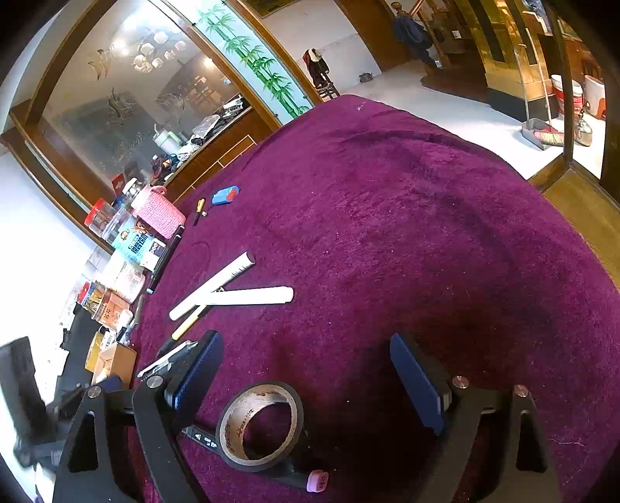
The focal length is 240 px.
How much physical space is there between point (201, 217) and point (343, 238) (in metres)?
0.39

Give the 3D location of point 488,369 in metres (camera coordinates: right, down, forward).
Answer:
(0.086, 0.049, 0.080)

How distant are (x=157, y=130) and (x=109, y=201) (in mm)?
652

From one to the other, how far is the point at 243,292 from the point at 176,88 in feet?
4.44

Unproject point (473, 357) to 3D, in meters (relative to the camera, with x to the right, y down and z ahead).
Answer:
(0.081, 0.044, 0.089)

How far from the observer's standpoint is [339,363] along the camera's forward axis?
0.431ft

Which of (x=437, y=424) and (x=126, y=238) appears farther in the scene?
(x=126, y=238)

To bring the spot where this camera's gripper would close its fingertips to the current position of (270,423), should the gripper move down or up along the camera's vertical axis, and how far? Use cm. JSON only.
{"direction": "down", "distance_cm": 6.5}

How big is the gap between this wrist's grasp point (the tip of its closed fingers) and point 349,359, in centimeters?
3.0

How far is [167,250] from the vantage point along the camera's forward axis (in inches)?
17.69

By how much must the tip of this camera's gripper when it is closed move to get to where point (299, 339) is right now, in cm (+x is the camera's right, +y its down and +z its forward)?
(-0.6, 1.4, 2.9)

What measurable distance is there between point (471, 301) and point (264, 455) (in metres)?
0.15

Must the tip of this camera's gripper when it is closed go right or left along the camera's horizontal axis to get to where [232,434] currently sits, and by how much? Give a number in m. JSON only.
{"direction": "left", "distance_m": 0.044}

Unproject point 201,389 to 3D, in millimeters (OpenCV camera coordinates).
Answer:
(-43, 51, 82)

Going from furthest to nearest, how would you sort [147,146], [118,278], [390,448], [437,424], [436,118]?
1. [436,118]
2. [147,146]
3. [118,278]
4. [390,448]
5. [437,424]

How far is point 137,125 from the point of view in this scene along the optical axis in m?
0.95

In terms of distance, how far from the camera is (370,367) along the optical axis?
0.12m

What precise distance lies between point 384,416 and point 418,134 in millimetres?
244

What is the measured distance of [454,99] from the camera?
1543 mm

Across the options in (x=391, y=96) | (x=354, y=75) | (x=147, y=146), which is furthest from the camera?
(x=354, y=75)

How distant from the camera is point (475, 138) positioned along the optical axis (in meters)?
1.16

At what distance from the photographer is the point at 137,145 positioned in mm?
1038

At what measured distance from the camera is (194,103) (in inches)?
38.05

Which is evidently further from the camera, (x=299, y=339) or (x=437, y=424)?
(x=299, y=339)

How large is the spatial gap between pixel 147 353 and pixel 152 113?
4.429ft

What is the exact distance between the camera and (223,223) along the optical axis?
369mm

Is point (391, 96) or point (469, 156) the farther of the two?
point (391, 96)
